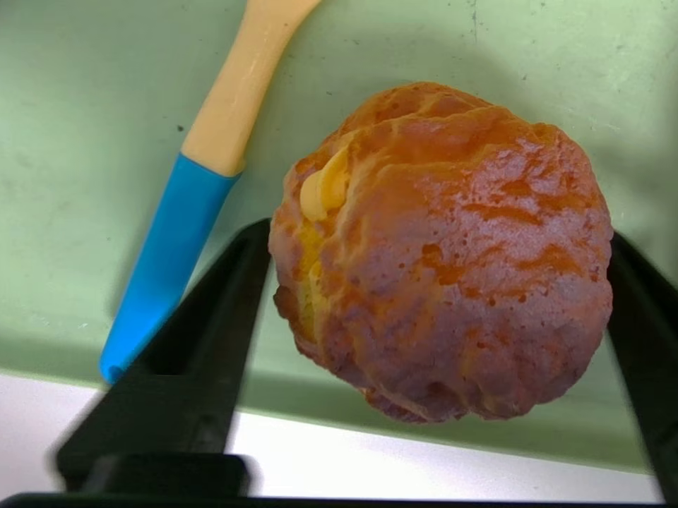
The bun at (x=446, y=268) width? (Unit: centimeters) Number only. 6
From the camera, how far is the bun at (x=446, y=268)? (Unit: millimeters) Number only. 66
